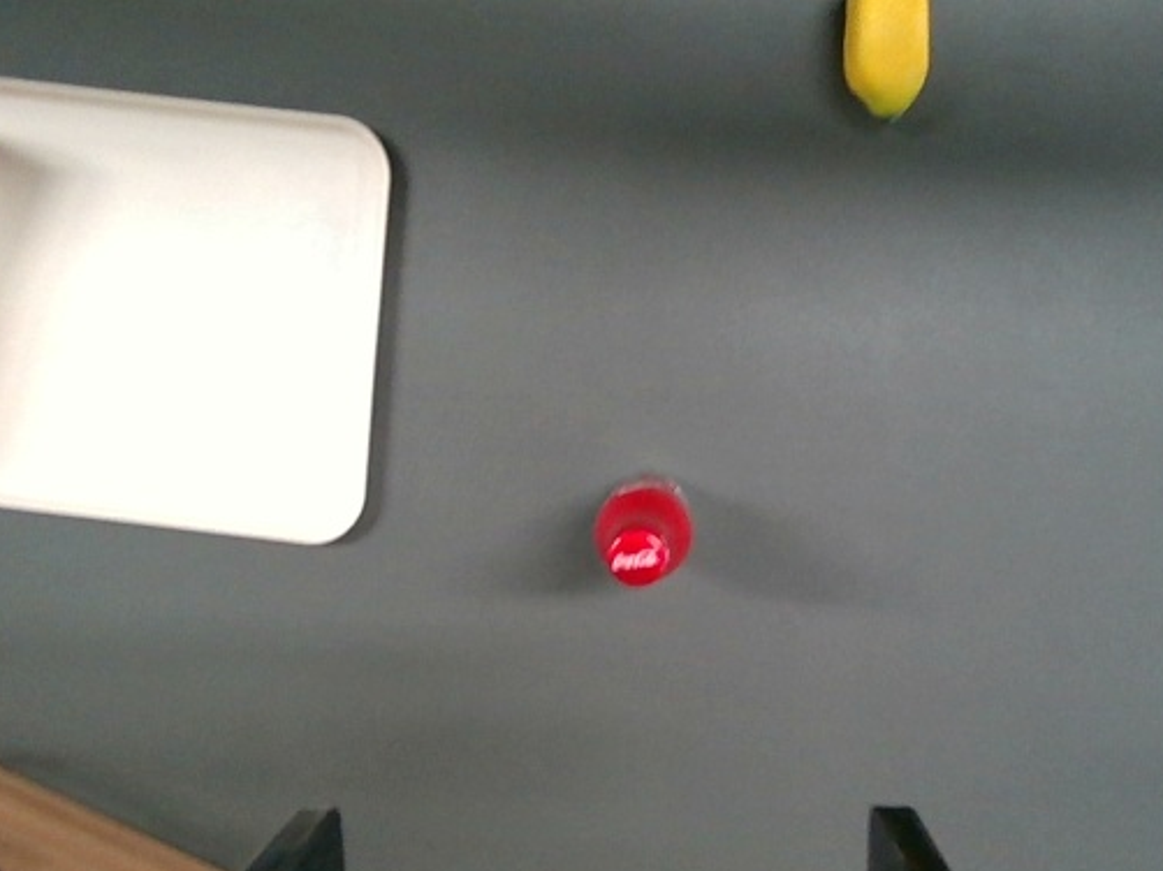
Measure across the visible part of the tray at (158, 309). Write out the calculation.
Physical span ≈ 26.9 cm
Edge pixels: (105, 519), (155, 98)
Span in pixels = √((155 - 105)² + (519 - 98)²) = 424 px
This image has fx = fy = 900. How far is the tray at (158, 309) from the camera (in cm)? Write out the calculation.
Distance from the camera = focal length × physical span / span in pixels = 900 × 26.9 / 424 = 57.1 cm
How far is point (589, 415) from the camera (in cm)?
56.9
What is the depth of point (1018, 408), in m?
0.563
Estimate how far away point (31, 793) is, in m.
0.590
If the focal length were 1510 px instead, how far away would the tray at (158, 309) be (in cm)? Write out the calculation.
Distance from the camera = focal length × physical span / span in pixels = 1510 × 26.9 / 424 = 95.8 cm
